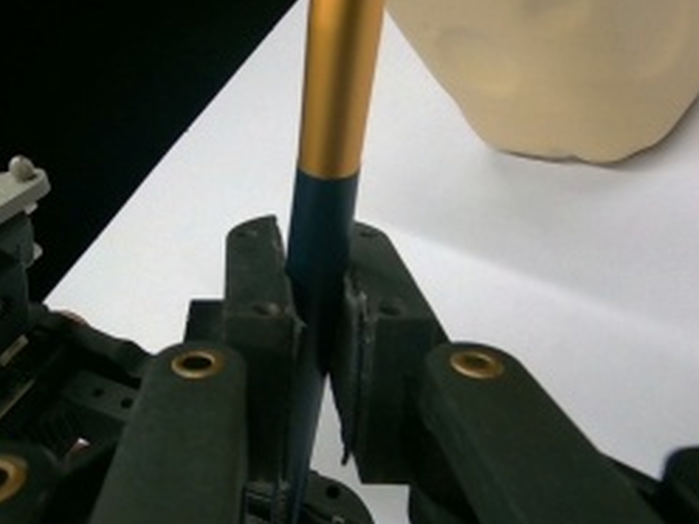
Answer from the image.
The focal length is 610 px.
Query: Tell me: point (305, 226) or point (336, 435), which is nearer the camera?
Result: Point (305, 226)
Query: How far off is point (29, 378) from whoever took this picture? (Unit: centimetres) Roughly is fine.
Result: 15 centimeters
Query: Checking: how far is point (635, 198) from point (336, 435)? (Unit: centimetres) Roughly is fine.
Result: 14 centimeters
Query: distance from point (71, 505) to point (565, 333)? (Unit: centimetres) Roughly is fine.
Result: 18 centimeters
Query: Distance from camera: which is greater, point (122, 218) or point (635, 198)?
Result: Point (122, 218)
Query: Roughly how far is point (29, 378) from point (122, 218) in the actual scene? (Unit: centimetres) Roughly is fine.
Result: 39 centimeters
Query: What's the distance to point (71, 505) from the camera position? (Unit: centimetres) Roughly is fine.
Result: 6 centimeters
